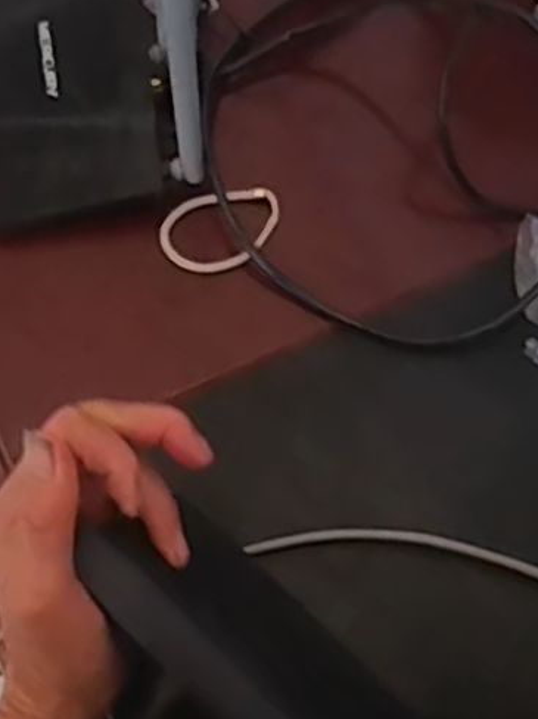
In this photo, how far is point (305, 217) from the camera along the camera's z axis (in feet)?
1.684

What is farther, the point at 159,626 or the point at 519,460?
the point at 519,460

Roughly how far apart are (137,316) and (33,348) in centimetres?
5.9

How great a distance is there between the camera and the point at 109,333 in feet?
1.583

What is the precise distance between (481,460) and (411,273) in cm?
11.4

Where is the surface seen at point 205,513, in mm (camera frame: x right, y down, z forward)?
(-31, 76, 438)

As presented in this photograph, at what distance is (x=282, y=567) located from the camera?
44.1cm

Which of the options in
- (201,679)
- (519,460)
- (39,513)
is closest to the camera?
(39,513)

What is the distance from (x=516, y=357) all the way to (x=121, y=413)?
246 mm

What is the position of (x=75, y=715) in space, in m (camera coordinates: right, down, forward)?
(-0.067, 0.124, 0.309)

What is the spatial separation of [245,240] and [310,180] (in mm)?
63

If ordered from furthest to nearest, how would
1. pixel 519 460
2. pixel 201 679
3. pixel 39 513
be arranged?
pixel 519 460 → pixel 201 679 → pixel 39 513

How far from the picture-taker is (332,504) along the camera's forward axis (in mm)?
453

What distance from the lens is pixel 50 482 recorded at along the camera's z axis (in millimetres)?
279

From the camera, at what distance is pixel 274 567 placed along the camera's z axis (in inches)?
17.36

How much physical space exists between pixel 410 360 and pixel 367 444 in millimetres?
52

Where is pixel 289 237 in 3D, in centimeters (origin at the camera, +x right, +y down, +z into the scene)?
(1.2, -6.9, 50.3)

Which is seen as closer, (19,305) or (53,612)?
(53,612)

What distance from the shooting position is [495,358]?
1.582ft

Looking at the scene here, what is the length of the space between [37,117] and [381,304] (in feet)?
0.709

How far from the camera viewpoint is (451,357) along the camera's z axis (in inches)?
18.92

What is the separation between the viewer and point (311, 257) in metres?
0.502

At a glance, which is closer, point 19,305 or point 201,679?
point 201,679
